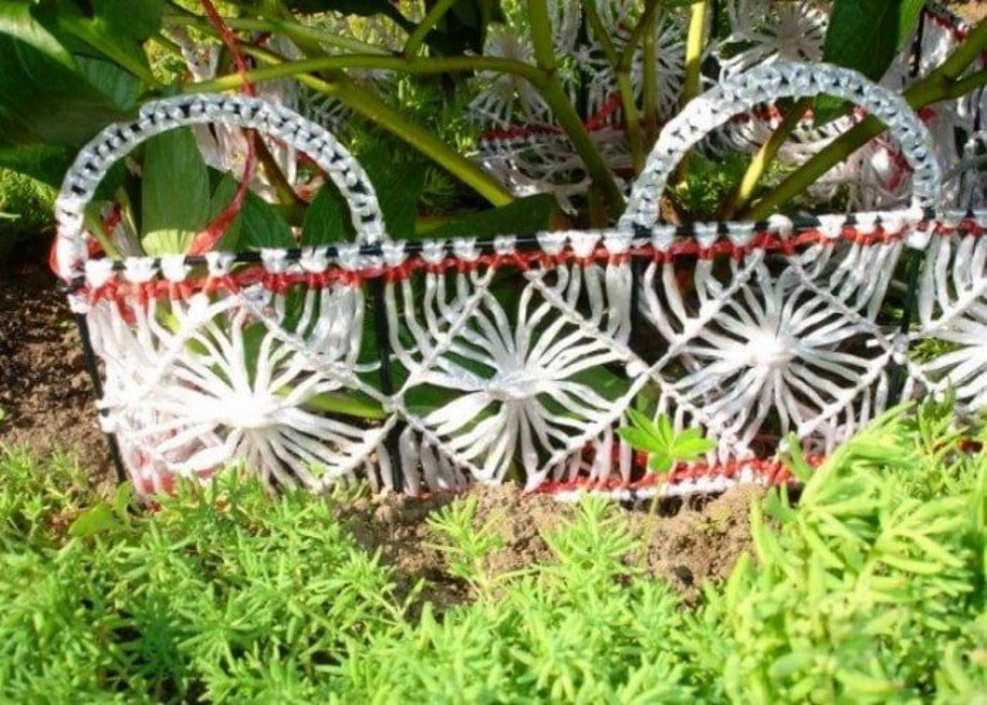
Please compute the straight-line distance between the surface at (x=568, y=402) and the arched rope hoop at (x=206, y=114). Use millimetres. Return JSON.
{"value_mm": 302}
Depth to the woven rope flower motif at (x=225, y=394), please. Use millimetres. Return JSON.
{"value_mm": 1120}
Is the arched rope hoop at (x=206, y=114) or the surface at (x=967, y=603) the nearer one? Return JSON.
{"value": "surface at (x=967, y=603)"}
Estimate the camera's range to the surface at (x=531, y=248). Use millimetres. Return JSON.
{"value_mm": 1096}
